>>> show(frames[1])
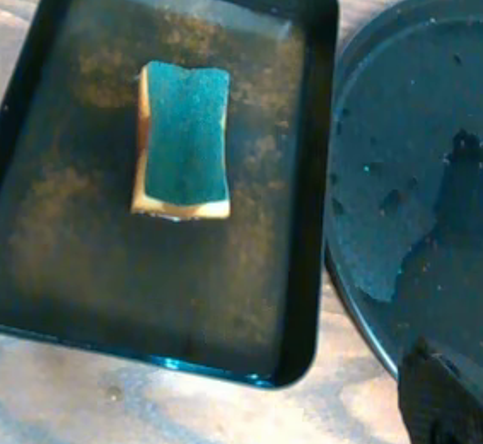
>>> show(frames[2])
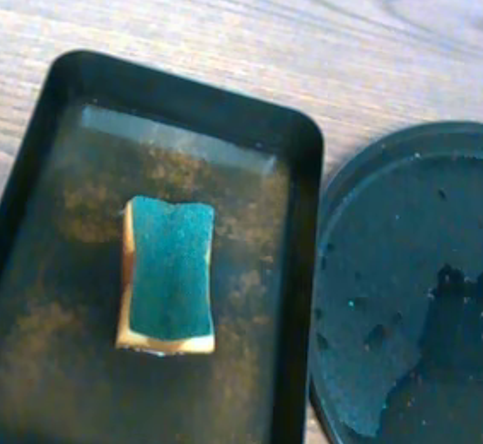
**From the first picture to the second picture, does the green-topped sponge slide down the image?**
yes

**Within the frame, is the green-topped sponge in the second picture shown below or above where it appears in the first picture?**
below

